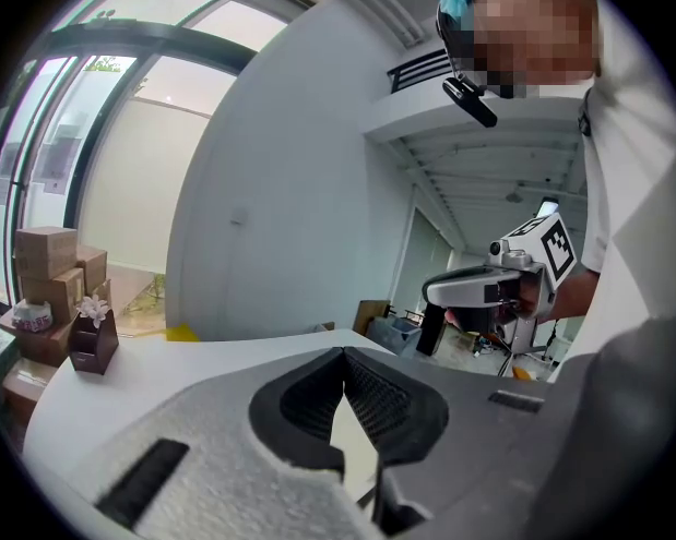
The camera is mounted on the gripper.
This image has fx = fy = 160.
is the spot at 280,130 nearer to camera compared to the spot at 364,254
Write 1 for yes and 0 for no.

1

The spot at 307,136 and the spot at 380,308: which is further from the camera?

spot at 380,308

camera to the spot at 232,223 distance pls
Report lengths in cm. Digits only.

87.5

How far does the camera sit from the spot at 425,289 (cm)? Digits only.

17.6

